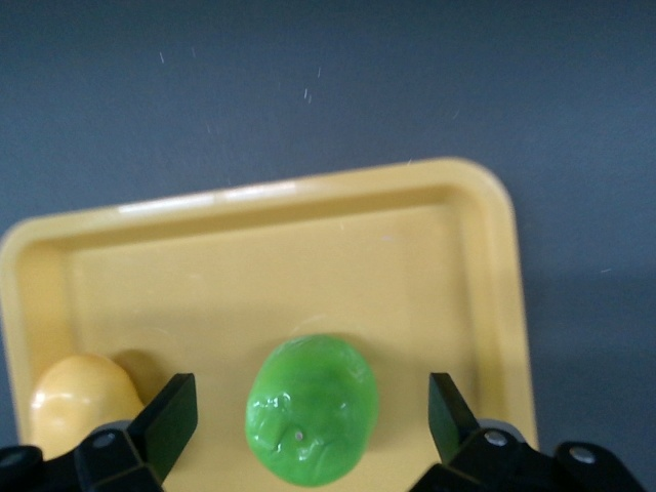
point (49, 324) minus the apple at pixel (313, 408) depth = 8 cm
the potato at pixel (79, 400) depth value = 23 cm
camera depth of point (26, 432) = 26 cm
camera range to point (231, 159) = 26 cm
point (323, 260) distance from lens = 26 cm
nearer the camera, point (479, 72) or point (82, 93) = Point (479, 72)
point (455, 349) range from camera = 25 cm
